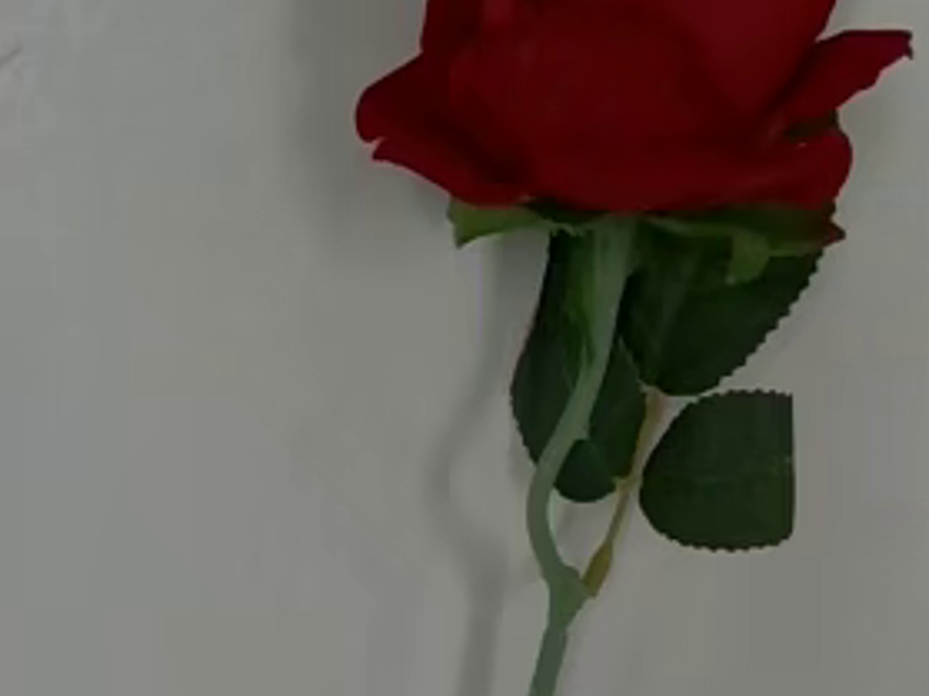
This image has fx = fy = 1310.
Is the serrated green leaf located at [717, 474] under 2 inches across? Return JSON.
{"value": true}
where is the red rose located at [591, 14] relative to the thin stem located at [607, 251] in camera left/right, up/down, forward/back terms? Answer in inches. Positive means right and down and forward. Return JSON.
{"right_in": -0.1, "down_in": -1.3, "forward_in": -1.6}
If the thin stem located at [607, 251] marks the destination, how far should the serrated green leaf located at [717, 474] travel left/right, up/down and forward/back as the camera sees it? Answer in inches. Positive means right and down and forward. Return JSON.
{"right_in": -0.9, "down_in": -1.7, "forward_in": -0.8}
